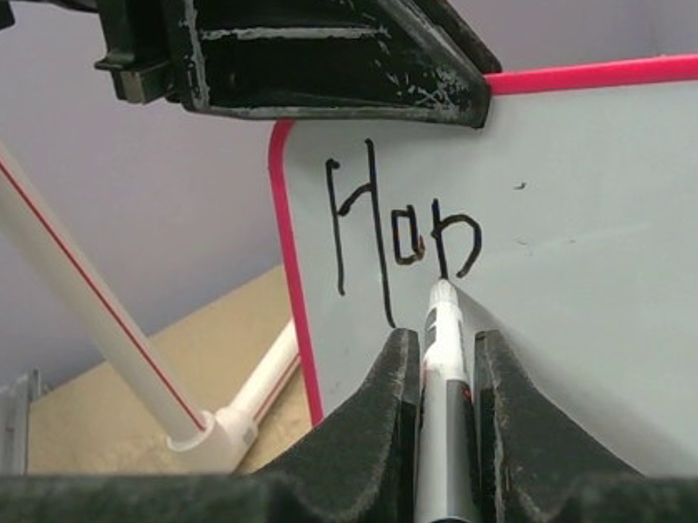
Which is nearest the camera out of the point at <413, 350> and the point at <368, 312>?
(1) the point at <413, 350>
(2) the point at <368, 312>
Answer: (1)
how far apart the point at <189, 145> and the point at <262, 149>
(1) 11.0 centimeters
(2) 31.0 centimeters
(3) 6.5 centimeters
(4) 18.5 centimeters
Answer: (3)
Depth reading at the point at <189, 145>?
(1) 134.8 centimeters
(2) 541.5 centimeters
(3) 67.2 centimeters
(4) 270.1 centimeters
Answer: (3)
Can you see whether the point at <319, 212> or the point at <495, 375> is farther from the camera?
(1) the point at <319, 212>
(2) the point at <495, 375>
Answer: (1)
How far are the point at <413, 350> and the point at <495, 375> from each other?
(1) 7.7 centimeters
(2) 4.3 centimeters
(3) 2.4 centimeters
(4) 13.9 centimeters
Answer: (3)
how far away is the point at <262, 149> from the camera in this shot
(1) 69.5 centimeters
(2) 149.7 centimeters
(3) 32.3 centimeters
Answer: (1)
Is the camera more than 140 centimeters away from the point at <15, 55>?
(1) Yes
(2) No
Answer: (2)
